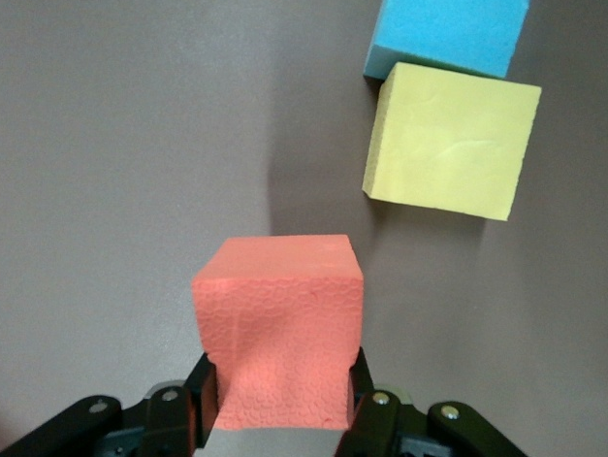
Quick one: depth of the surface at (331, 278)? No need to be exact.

13 cm

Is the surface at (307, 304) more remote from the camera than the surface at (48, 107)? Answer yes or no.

no

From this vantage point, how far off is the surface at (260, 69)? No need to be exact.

22 cm

